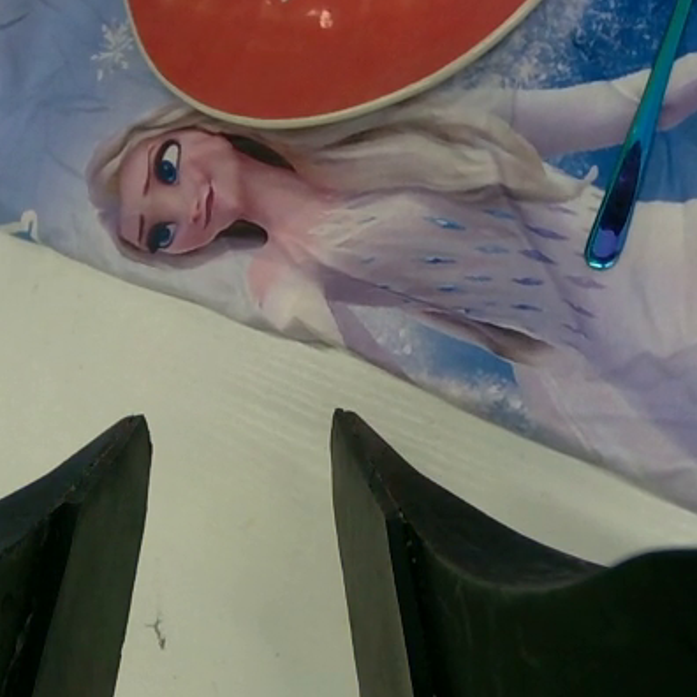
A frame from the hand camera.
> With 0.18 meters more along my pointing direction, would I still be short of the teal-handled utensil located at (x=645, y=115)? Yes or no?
no
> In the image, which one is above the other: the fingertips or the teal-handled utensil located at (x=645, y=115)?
The teal-handled utensil located at (x=645, y=115) appears above the fingertips in the image.
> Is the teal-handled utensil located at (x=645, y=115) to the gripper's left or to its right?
It's right for the teal-handled utensil located at (x=645, y=115).
